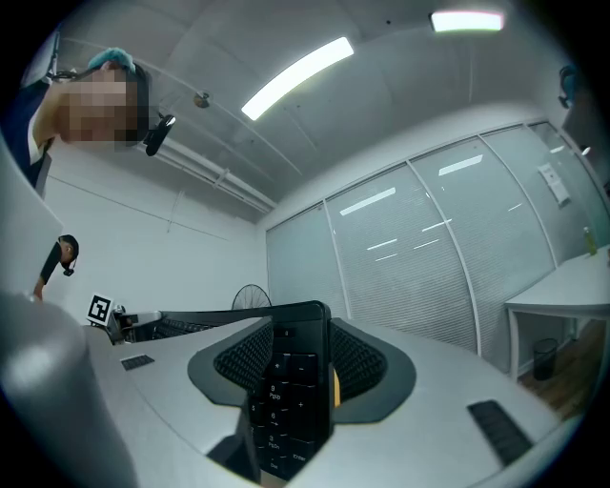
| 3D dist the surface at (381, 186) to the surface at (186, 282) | 1707 mm |
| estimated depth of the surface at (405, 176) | 666 mm |
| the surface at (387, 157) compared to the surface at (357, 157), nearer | the surface at (387, 157) |
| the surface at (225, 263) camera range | 1435 mm |
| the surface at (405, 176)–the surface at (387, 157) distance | 734 mm |
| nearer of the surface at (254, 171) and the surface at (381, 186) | the surface at (381, 186) |
